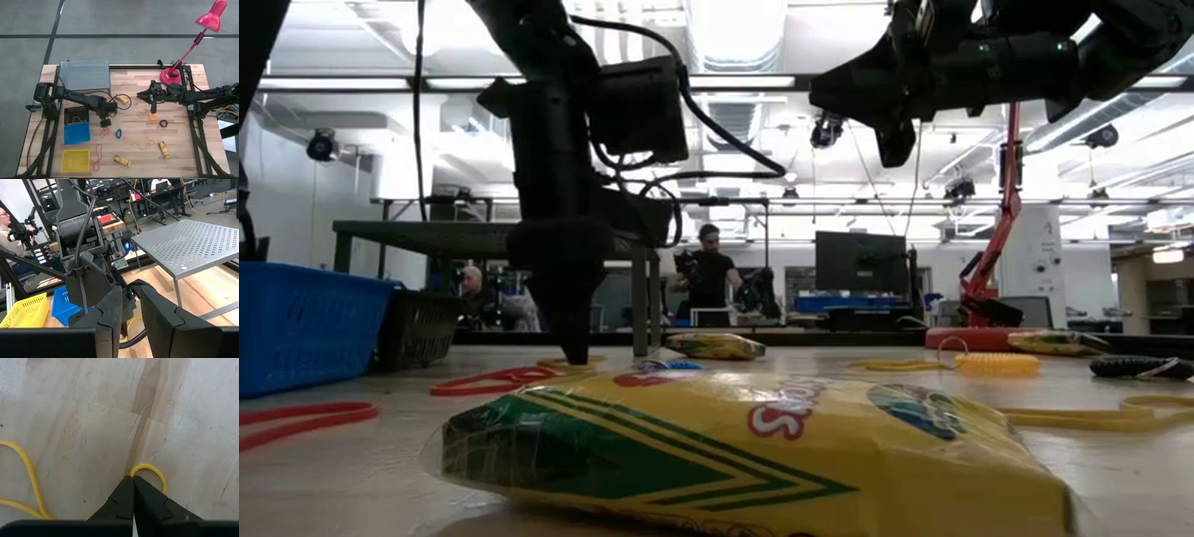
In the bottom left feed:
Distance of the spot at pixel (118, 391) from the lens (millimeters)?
Maybe 95 mm.
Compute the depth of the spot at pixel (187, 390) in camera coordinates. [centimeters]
Its depth is about 9.4 cm.
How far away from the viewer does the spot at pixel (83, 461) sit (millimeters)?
The spot at pixel (83, 461) sits about 101 mm away.
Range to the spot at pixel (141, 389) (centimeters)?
Its depth is about 9.4 cm.
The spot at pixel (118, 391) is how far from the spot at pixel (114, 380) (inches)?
I get 0.2 in.
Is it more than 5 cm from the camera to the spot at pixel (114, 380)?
yep
